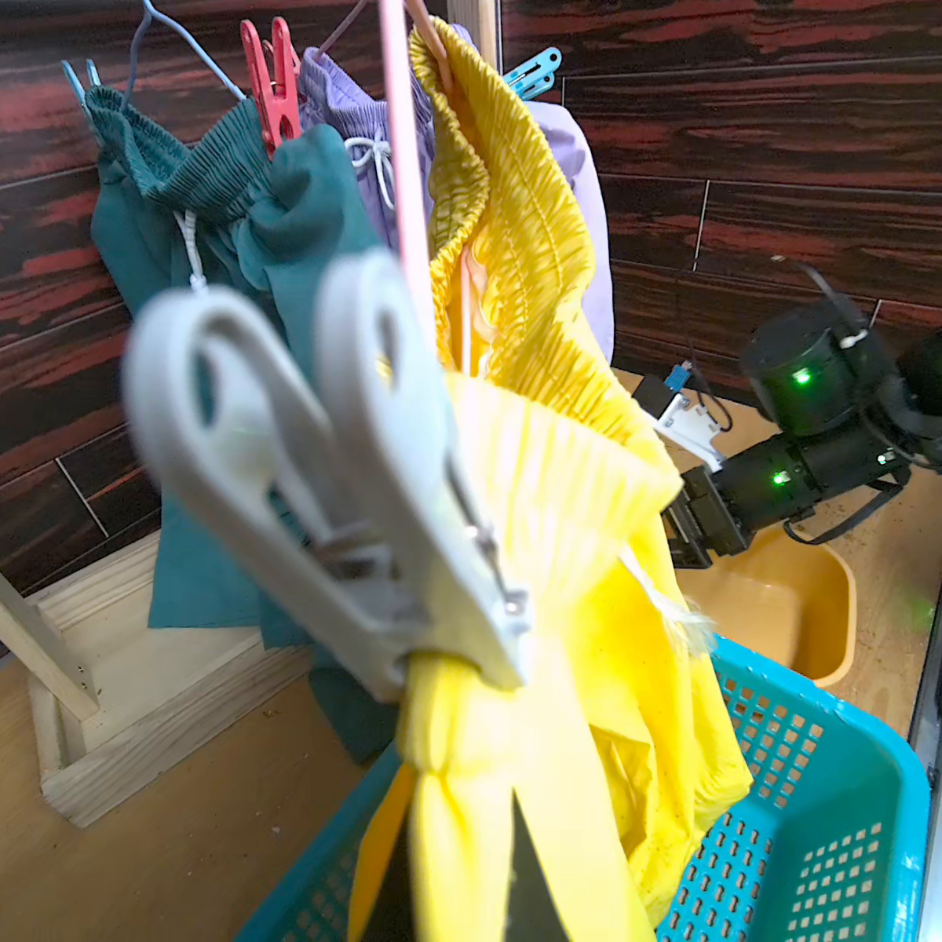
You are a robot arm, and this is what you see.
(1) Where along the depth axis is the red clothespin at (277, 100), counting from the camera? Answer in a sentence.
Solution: The depth is 10.3 inches.
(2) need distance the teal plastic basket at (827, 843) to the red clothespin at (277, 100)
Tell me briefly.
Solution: Looks like 19.8 inches.
